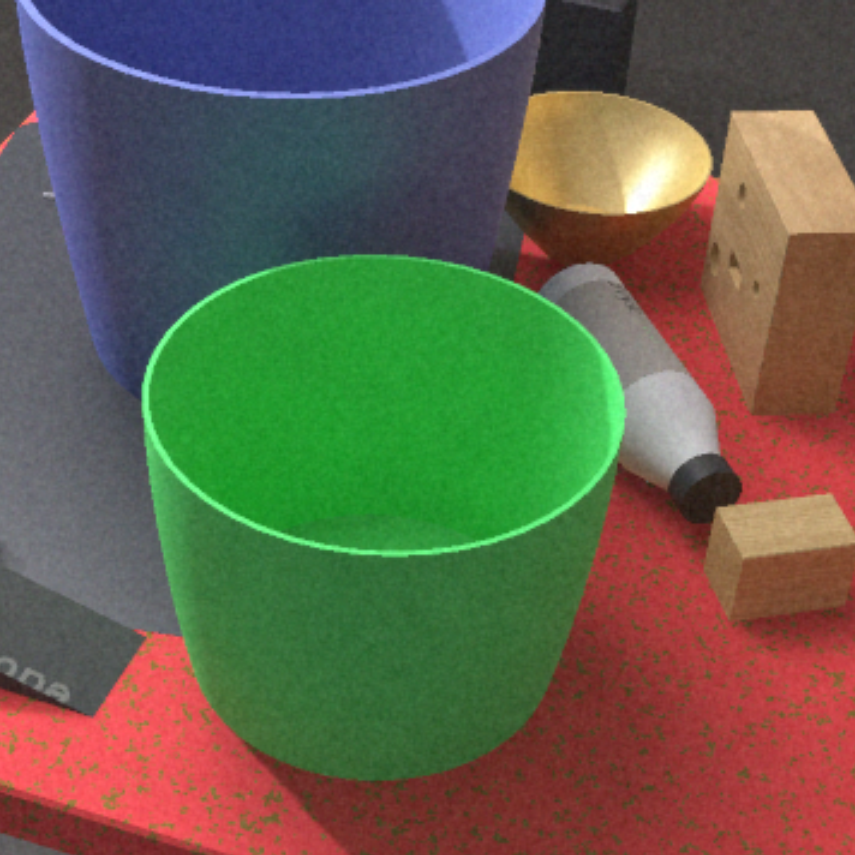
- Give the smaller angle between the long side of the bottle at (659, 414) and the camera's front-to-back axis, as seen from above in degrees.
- Approximately 22°
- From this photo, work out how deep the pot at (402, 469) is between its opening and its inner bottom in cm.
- Approximately 13 centimetres
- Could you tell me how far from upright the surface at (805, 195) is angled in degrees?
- Approximately 90°
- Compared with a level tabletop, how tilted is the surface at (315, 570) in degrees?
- Approximately 89°
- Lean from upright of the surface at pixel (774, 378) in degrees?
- Approximately 0°
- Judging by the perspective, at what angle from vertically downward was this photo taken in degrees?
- Approximately 51°
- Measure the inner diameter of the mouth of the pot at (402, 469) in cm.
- Approximately 17 centimetres
